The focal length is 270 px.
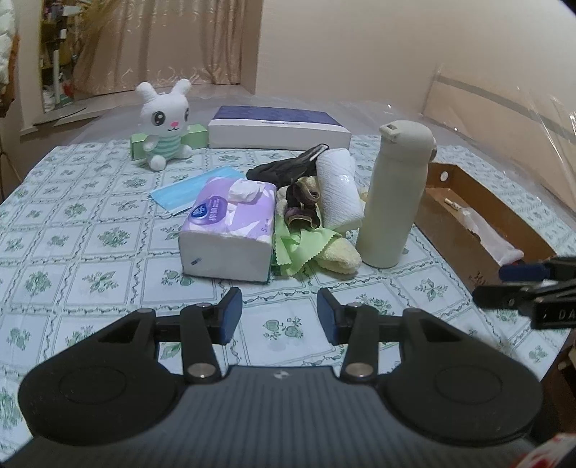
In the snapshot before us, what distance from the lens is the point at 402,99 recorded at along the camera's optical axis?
1555 millimetres

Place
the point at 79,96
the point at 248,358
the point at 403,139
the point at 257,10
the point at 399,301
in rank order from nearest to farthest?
the point at 248,358
the point at 403,139
the point at 399,301
the point at 257,10
the point at 79,96

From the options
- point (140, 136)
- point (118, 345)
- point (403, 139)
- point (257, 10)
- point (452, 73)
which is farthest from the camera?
point (452, 73)

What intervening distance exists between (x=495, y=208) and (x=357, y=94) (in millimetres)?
1304

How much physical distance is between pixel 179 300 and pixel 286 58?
141.0 centimetres

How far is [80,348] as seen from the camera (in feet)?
0.182

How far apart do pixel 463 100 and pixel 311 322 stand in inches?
70.81

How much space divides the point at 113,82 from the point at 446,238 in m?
2.322

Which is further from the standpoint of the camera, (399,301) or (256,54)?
(256,54)

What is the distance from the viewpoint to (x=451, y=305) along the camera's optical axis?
0.920 feet

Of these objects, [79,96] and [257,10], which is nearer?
[257,10]

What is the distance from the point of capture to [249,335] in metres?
0.241

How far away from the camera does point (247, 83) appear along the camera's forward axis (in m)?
1.511

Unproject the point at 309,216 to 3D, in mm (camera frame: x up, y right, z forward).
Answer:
(15, 34, 322)

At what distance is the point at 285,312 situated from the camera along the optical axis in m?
0.269

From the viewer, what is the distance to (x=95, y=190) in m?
0.419

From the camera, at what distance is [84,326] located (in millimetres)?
210

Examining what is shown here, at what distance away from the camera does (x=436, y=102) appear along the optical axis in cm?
151.7

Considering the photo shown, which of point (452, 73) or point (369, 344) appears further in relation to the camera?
point (452, 73)

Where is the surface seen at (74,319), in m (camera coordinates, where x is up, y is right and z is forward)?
(-0.098, -0.221, 0.212)

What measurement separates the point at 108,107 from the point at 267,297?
4.904ft

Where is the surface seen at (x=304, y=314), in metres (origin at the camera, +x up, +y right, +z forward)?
(-0.089, 0.024, 0.268)

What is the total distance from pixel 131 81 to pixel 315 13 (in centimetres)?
145.2
